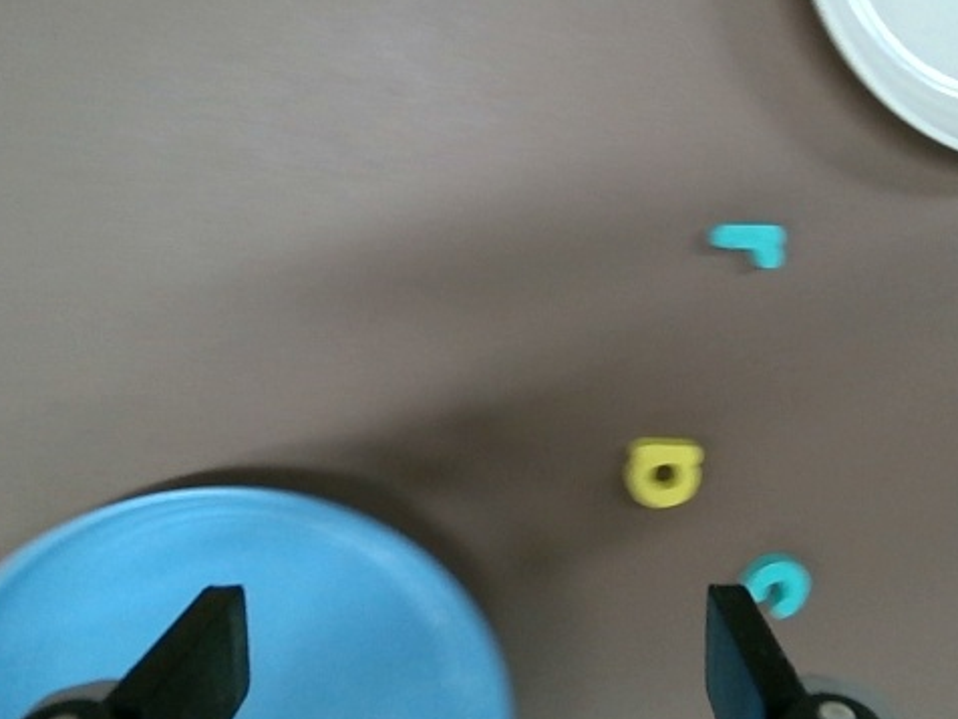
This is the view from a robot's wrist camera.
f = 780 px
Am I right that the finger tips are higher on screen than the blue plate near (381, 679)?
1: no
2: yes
2: yes
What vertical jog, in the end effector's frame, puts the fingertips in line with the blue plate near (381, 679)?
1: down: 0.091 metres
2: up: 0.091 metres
1: down: 0.091 metres
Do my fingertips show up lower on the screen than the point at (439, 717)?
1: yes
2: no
2: no
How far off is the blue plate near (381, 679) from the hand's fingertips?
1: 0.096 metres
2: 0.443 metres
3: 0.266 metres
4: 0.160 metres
4: 0.160 metres
